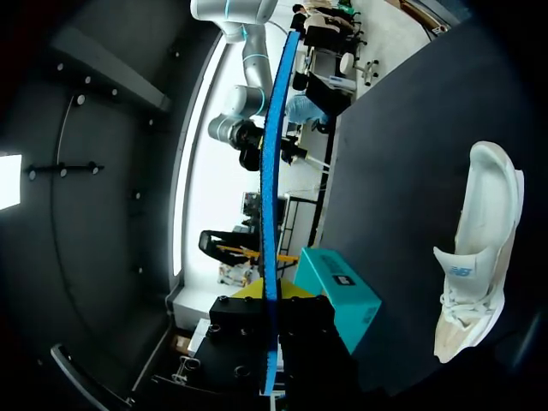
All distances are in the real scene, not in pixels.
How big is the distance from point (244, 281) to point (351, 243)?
126.56 inches

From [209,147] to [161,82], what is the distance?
1.699 m

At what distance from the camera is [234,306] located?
0.078 meters

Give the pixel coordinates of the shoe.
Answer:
[476, 257]

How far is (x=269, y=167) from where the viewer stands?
0.080 metres

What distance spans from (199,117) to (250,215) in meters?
2.017

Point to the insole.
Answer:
[271,171]

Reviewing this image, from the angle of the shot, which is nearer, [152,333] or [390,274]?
[390,274]

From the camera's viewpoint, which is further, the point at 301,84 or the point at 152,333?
the point at 152,333

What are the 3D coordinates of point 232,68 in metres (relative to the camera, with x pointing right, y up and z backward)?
(-0.812, 2.858, -2.780)

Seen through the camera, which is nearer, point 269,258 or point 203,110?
point 269,258

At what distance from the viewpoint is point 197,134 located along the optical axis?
295.2 centimetres

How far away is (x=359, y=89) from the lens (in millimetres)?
2089

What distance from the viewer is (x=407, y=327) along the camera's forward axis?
0.226 meters

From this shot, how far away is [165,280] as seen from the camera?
2.997m

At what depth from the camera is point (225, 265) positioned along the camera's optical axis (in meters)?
3.376

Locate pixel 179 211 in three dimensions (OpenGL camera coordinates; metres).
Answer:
(-1.641, -0.017, -2.896)

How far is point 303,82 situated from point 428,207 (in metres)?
1.897

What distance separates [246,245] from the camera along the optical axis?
2541 mm
